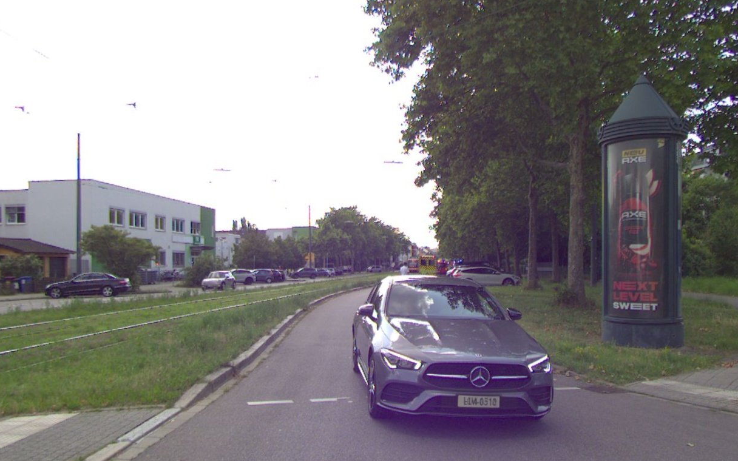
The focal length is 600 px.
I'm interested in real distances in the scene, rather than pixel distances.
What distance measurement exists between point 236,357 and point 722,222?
122ft

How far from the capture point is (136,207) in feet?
202

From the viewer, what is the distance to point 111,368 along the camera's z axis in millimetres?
8342

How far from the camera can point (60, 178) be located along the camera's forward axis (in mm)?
53549

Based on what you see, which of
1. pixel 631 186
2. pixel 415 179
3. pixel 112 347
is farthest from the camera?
pixel 415 179

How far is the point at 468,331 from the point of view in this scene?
5973 mm

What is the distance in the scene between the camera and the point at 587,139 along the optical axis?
1967 centimetres

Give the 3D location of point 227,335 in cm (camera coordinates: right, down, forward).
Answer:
(-280, 201, 1175)

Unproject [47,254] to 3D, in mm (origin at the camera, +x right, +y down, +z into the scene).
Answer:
(-25842, 1840, 47349)

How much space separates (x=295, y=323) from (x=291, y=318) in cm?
49

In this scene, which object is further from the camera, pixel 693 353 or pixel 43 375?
pixel 693 353

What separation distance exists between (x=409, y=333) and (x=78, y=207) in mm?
54418

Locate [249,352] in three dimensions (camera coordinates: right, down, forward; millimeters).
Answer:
(-1940, 1898, 9588)

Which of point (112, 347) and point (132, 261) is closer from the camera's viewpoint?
point (112, 347)

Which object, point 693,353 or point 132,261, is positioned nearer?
point 693,353

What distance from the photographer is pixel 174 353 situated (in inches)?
383

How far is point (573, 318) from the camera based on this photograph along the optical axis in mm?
15805

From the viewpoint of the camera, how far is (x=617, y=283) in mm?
12342

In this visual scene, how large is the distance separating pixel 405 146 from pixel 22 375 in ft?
54.3

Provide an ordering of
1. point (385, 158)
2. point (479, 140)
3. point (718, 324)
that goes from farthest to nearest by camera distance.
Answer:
point (385, 158) → point (479, 140) → point (718, 324)

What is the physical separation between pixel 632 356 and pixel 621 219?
12.0 feet

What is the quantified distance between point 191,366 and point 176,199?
6607cm

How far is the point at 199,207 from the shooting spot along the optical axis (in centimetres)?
7720
